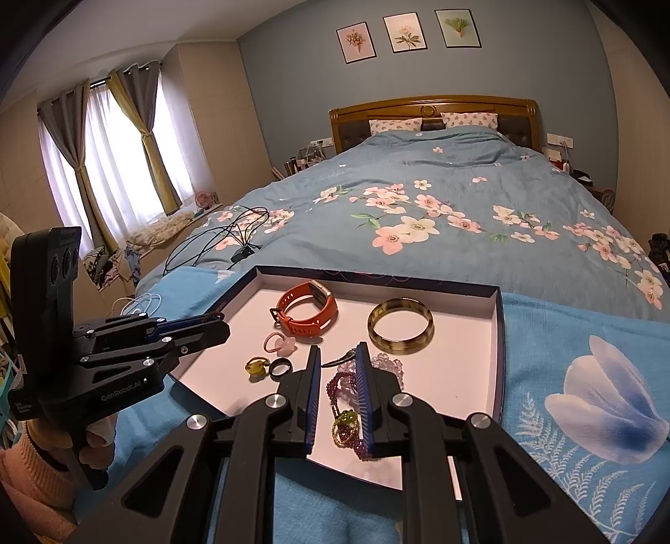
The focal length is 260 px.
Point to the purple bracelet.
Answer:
(344,391)

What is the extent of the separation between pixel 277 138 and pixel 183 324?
115.09 inches

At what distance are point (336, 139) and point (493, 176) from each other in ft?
5.56

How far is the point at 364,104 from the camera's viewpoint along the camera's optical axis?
1799 mm

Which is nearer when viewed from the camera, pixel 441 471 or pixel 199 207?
pixel 441 471

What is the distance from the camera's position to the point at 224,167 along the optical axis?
221.4cm

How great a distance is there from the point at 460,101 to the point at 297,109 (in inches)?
62.37

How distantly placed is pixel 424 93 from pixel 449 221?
5.977 ft

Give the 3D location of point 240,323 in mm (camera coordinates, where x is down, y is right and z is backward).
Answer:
(41, -116, -296)

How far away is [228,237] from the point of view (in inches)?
33.55

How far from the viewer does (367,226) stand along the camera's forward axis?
0.53 meters

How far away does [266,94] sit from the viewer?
2136mm

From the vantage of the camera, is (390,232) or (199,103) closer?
(390,232)

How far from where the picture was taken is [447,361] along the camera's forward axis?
0.20 m

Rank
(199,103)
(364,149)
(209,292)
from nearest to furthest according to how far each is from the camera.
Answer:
(209,292) < (364,149) < (199,103)

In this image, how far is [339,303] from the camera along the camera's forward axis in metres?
0.29

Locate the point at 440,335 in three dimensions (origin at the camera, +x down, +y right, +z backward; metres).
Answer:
(0.042, 0.095, -0.219)

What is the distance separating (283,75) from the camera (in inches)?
75.53
